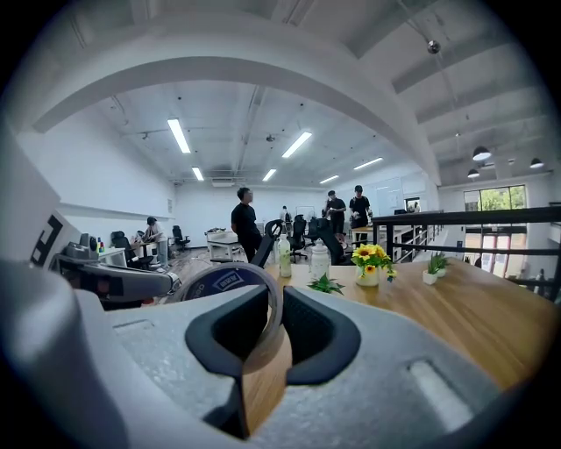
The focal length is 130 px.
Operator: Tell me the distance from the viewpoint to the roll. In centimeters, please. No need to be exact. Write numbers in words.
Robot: Thirteen centimetres
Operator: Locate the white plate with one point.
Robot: Not found
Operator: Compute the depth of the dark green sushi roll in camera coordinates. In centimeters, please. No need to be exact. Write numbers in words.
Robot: Not in view
